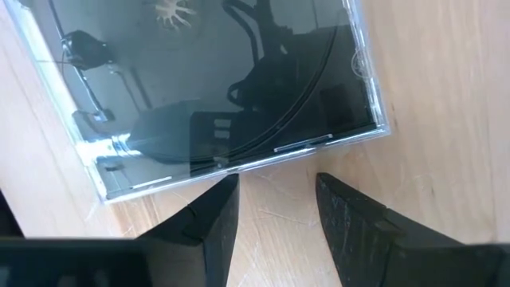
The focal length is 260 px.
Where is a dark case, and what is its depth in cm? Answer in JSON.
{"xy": [215, 88], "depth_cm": 10.4}
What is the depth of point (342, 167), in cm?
10.6
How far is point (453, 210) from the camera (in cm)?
10.0
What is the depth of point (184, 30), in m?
0.100
